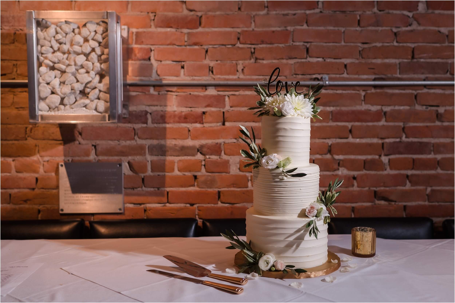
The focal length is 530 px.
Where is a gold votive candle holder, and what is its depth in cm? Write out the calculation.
Pixel: (363, 242)
Endpoints: (361, 227), (365, 257)
Size in pixels = √((365 - 361)² + (257 - 227)²) = 30 px
Physical size ≈ 9.9 cm
Depth = focal length · physical size / size in pixels = 530 · 9.9 / 30 = 174.9 cm
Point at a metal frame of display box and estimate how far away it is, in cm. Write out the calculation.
Pixel: (113, 67)
Endpoints: (61, 10), (94, 121)
Size in pixels = √((94 - 61)² + (121 - 10)²) = 116 px
Physical size ≈ 43.7 cm
Depth = focal length · physical size / size in pixels = 530 · 43.7 / 116 = 199.7 cm
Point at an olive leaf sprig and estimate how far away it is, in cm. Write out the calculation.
Pixel: (252, 255)
Endpoints: (221, 235), (296, 275)
Size in pixels = √((296 - 221)² + (275 - 235)²) = 85 px
Physical size ≈ 25.3 cm
Depth = focal length · physical size / size in pixels = 530 · 25.3 / 85 = 157.8 cm
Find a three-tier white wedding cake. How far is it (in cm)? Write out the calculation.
Pixel: (287, 197)
Endpoints: (283, 117), (290, 264)
Size in pixels = √((290 - 283)² + (264 - 117)²) = 147 px
Physical size ≈ 44.0 cm
Depth = focal length · physical size / size in pixels = 530 · 44.0 / 147 = 158.6 cm
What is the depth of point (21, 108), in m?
2.302
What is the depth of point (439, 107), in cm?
236.7
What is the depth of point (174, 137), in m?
2.336
